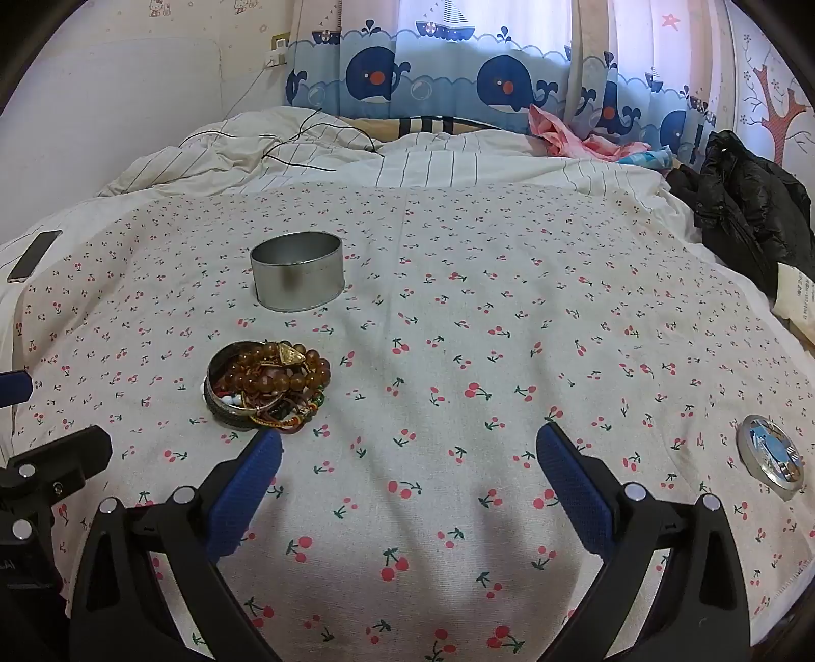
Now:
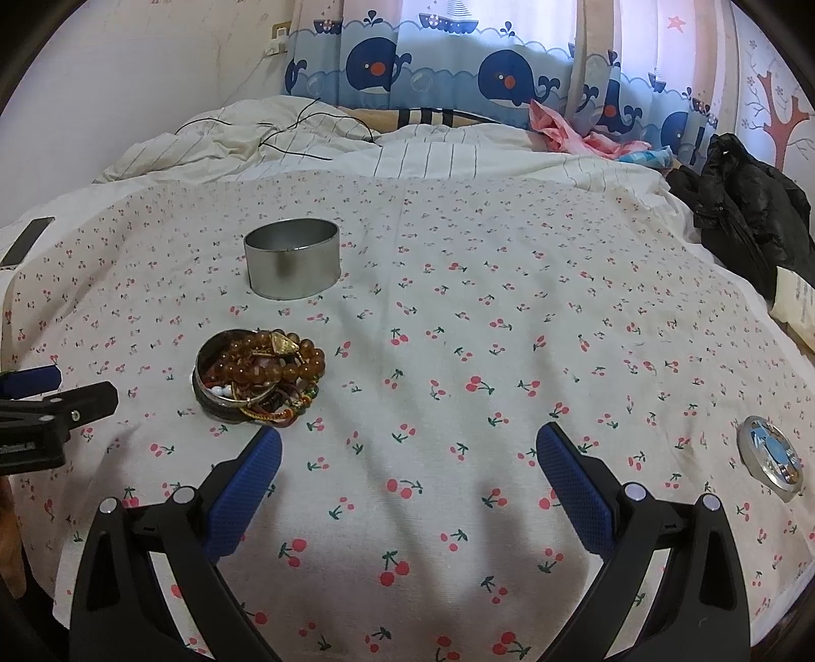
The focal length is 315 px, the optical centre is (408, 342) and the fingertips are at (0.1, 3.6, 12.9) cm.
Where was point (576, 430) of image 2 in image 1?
[571, 432]
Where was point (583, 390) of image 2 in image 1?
[579, 394]
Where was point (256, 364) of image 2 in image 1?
[265, 375]
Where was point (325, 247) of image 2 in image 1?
[328, 261]
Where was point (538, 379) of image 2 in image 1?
[534, 384]
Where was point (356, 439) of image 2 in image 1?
[360, 444]
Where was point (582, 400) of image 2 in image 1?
[578, 403]
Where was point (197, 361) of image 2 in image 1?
[208, 372]
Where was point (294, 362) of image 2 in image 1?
[301, 372]
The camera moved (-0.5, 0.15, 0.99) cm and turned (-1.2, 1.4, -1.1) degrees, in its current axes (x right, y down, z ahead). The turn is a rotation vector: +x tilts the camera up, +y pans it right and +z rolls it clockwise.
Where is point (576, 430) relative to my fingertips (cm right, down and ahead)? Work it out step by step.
Same point in image 1: (571, 432)
Lens distortion: too large to triangulate
Depth by eye ≈ 15.6 cm
Right of the camera ≈ 9.6 cm
Down from the camera ≈ 5.0 cm
Offset = (right, down, depth) - fingertips = (9.6, 5.0, 15.6) - (0.1, 3.6, 12.9) = (9.5, 1.4, 2.7) cm
Is that point where the fingertips would close? no
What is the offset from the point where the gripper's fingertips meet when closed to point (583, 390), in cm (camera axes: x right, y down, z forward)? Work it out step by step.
Same point in image 1: (579, 394)
Lens distortion: too large to triangulate
Depth by eye ≈ 18.2 cm
Right of the camera ≈ 11.5 cm
Down from the camera ≈ 3.2 cm
Offset = (right, down, depth) - fingertips = (11.5, 3.2, 18.2) - (0.1, 3.6, 12.9) = (11.4, -0.4, 5.3) cm
Is that point where the fingertips would close? no
